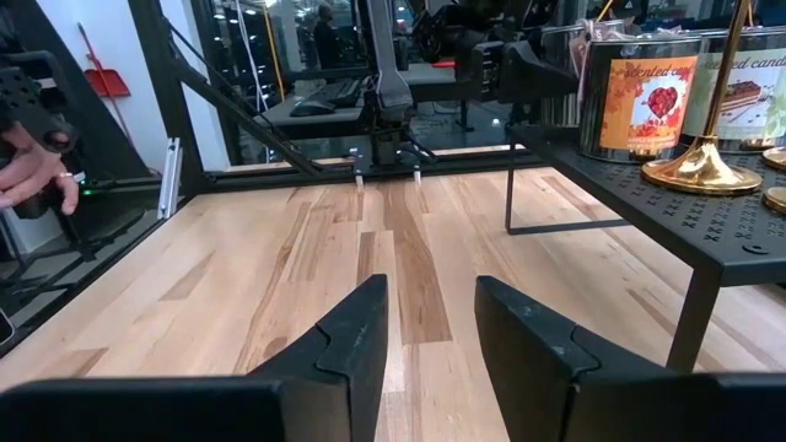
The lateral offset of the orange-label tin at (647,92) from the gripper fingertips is 18.3cm right.
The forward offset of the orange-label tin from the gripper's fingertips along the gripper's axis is 22.3cm.
